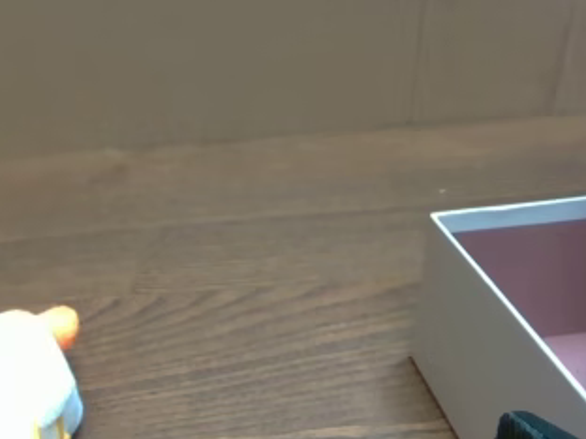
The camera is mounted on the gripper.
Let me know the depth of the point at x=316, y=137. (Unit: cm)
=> I'd say 62.1 cm.
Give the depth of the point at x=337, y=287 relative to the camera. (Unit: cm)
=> Estimated at 41.1 cm.
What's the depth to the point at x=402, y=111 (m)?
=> Approximately 0.636 m.
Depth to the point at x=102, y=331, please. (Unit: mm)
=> 365 mm from the camera.
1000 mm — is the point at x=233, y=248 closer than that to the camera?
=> Yes.
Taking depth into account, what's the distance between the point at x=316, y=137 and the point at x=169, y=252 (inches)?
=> ~9.3 in
